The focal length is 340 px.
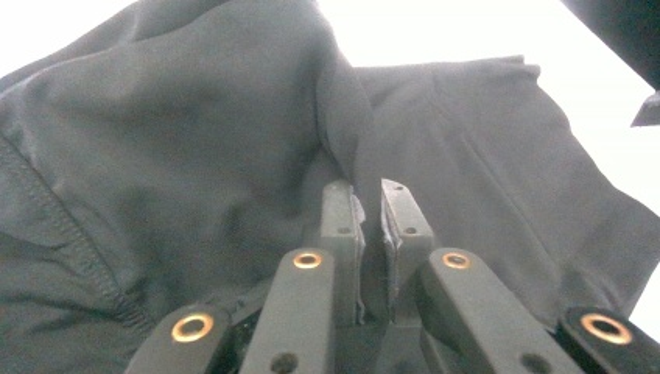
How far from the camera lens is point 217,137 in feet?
0.457

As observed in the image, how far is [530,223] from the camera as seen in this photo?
20.0cm

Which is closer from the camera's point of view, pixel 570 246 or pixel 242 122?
pixel 242 122

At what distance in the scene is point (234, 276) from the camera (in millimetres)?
123

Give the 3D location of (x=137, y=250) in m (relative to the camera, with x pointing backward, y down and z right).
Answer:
(-0.113, 0.021, -0.065)

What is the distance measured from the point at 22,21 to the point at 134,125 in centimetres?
9.0

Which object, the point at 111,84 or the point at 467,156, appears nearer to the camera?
the point at 111,84

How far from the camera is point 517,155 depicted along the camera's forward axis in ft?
0.703

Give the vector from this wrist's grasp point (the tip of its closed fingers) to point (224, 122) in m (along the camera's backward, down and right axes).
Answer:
(-0.026, -0.034, -0.053)

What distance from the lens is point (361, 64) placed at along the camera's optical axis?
22.0 centimetres

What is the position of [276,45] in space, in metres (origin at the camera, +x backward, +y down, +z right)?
(-0.134, -0.056, -0.022)

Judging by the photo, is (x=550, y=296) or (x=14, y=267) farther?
(x=550, y=296)

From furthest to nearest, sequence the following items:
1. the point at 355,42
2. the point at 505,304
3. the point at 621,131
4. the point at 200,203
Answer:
the point at 621,131
the point at 355,42
the point at 200,203
the point at 505,304

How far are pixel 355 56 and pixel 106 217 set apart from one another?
17.3 centimetres

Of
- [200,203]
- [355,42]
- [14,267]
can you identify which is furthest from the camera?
[355,42]

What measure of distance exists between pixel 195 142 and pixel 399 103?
12.5 centimetres

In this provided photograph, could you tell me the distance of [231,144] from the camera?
0.141 metres

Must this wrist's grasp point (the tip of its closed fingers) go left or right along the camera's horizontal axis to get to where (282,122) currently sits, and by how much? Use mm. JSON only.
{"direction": "left", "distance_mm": 30}

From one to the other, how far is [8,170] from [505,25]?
0.361 metres

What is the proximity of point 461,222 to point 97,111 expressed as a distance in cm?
17.8

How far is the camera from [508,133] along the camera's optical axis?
0.715 feet

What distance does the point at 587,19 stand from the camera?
1.211 ft

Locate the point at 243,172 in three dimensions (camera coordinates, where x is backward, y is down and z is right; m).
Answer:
(-0.141, -0.006, -0.036)

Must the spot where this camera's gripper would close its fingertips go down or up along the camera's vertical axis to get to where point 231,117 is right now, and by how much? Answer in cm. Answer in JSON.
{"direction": "up", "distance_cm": 3.6}

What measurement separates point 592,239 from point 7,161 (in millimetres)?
289

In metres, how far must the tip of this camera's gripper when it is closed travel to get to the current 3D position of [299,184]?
0.047

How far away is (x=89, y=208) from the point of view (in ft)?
0.360
